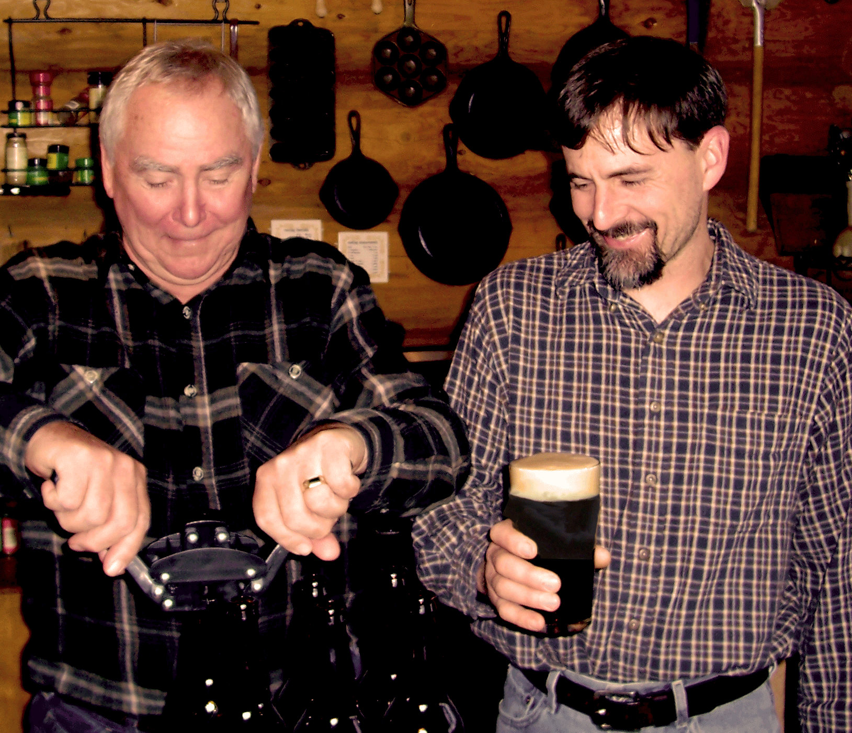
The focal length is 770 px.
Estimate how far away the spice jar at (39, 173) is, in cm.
242.0
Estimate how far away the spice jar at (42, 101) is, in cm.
250.2
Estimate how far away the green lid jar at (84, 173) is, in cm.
252.5
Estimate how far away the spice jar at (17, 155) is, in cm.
248.4
